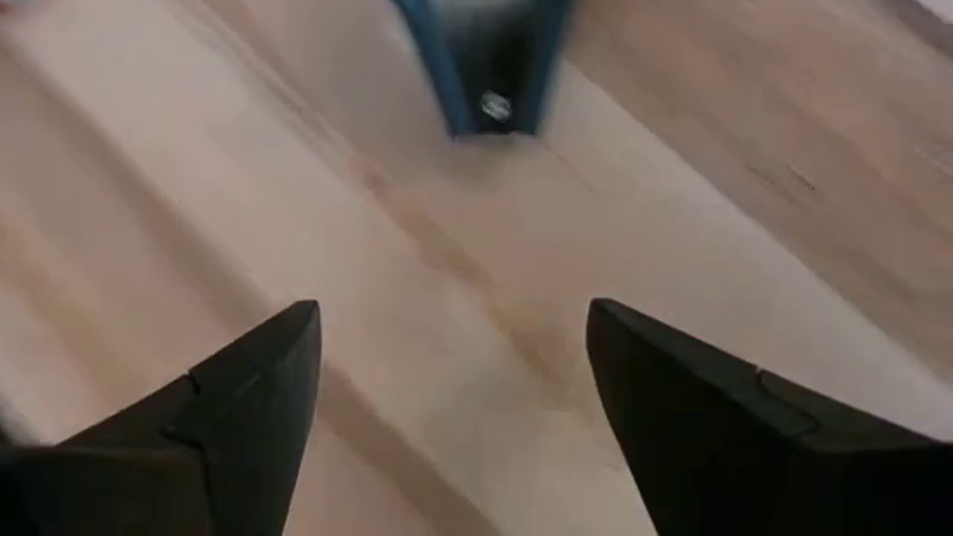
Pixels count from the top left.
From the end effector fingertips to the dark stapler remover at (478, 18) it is 0.056 metres.
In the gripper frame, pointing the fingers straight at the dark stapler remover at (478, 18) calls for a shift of 0.001 metres right and 0.055 metres up.
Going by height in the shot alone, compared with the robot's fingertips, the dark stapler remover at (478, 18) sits higher.
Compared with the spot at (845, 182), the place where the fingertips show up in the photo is lower.
